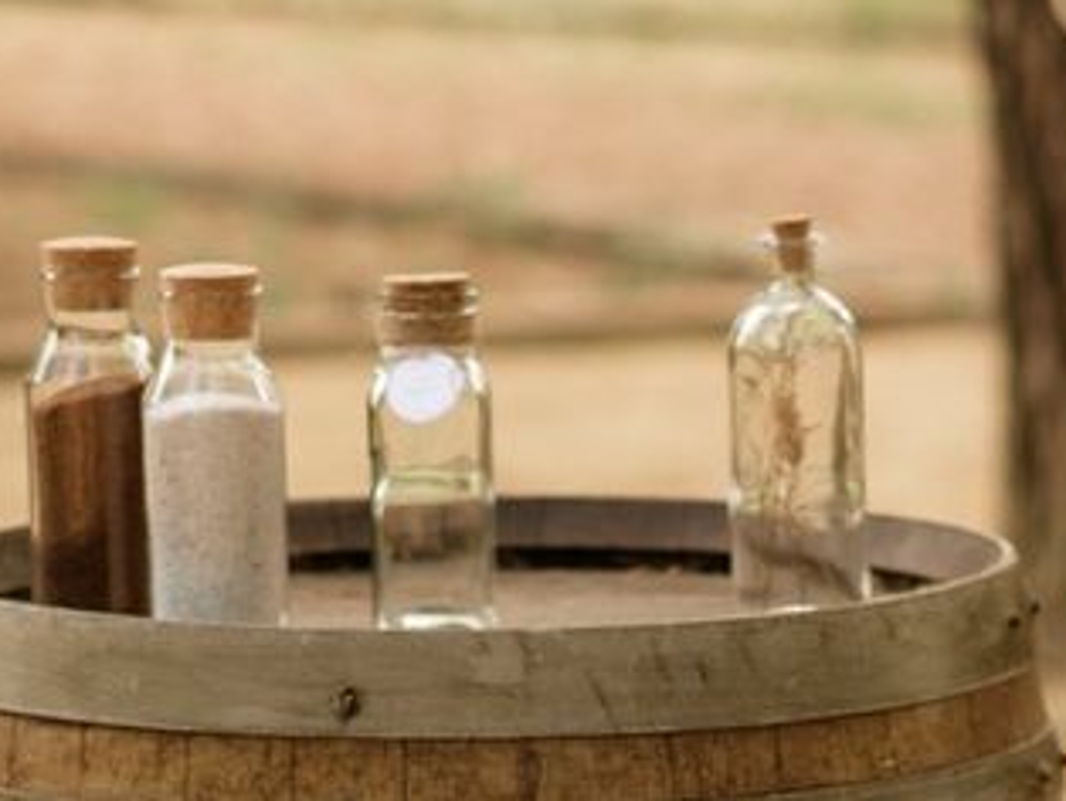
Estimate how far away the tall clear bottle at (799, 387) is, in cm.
588.3
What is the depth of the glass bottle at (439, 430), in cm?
570.9
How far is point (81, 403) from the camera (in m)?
5.705
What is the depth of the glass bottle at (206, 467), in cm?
554.6
